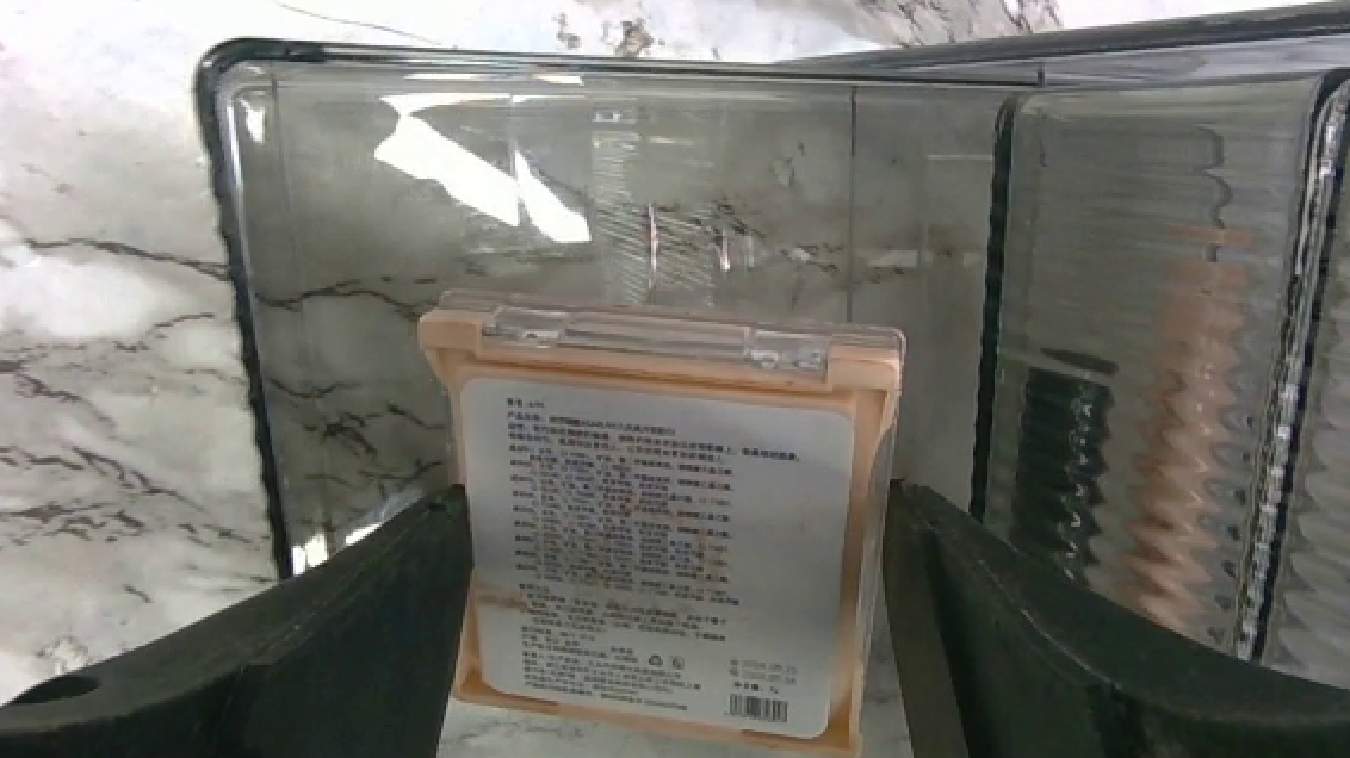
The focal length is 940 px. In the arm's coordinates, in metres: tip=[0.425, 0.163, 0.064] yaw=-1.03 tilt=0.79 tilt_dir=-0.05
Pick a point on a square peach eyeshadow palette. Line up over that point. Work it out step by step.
Square peach eyeshadow palette: at (659, 594)
Spot straight below the gripper: (688, 508)
Offset right in the image ≈ -0.008 m
Offset up in the image ≈ -0.011 m
Image right, in the arm's axes = (cos(yaw), sin(yaw)) = (cos(-1.03), sin(-1.03)) = (0.515, -0.857)
Image up, in the arm's axes = (-sin(yaw), cos(yaw)) = (0.857, 0.515)
Move = offset right * image right + offset up * image up = -0.008 * (0.515, -0.857) + (-0.011) * (0.857, 0.515) = (-0.014, 0.001) m
New position = tip + move = (0.425, 0.163) + (-0.014, 0.001) = (0.411, 0.164) m
Length of the move = sqrt((-0.014)^2 + 0.001^2) = 0.014 m
Lined up before the move (within 0.02 m)? 0.014 < 0.02, so yes
